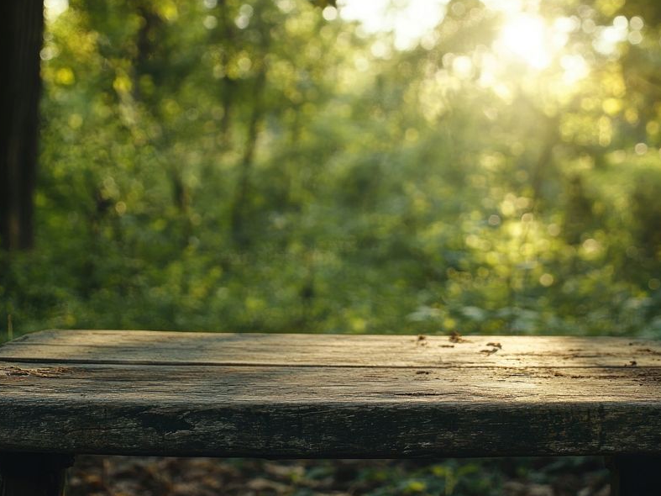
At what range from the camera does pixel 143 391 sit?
5.17 ft

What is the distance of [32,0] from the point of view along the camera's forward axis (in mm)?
5266

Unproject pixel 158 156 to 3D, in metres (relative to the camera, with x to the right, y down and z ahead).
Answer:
(-2.12, -1.12, 8.86)

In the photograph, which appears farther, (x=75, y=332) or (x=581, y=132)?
(x=581, y=132)

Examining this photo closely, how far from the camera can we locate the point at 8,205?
17.2ft

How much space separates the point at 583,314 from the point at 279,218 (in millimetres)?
4868

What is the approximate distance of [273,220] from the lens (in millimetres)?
9885

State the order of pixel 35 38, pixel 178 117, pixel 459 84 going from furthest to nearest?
1. pixel 178 117
2. pixel 459 84
3. pixel 35 38

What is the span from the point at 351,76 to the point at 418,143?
8958mm

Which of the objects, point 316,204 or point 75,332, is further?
point 316,204

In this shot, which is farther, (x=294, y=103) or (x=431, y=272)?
(x=294, y=103)

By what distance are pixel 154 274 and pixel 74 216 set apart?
1.90 m

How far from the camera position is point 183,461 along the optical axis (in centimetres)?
385

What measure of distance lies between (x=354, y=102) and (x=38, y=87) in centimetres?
1071

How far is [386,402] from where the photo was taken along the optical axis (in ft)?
4.98

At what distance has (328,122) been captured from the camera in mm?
15606

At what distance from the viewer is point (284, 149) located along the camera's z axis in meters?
15.0

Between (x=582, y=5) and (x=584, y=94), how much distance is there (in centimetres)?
220

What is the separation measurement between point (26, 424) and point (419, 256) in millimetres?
7838

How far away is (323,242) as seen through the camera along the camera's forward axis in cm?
854

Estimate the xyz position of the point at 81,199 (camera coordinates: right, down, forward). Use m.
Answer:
(-2.66, -0.52, 7.67)

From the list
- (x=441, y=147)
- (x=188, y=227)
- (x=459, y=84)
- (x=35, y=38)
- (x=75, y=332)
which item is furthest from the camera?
(x=441, y=147)

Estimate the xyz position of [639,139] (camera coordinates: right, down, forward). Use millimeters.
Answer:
(7055, -2483, 16449)
